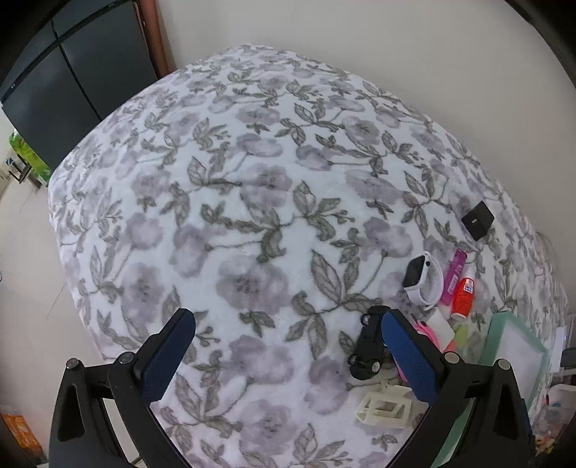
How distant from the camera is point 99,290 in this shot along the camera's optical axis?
0.703 feet

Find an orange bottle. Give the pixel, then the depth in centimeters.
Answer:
(462, 293), 20.9 centimeters

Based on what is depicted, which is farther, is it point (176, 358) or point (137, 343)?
point (137, 343)

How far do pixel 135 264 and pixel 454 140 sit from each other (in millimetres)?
604

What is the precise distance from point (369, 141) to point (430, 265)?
21.1cm

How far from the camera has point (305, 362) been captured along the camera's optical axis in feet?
0.657

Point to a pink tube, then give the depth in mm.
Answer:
[454,273], 223 mm

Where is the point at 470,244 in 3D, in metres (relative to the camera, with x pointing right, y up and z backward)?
(0.275, 0.004, -0.248)

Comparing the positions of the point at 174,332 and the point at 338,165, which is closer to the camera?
the point at 174,332

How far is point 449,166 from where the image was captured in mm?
299

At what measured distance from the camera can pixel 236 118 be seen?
0.317 m

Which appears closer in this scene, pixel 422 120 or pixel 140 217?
pixel 140 217

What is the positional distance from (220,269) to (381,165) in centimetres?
26.2

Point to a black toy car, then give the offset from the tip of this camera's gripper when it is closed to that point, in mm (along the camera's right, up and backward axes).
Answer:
(367, 345), offset (79, -62, -61)

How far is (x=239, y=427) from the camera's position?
0.171m

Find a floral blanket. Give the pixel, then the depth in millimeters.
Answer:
(251, 201), 260 millimeters

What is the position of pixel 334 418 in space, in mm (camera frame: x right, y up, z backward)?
(50, -180, -178)

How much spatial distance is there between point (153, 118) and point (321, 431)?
1.862 feet

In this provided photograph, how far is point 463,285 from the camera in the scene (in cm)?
21.4

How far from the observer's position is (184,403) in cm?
17.7

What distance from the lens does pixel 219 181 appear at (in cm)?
27.0

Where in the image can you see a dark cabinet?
[64,72]

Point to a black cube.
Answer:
(477, 219)
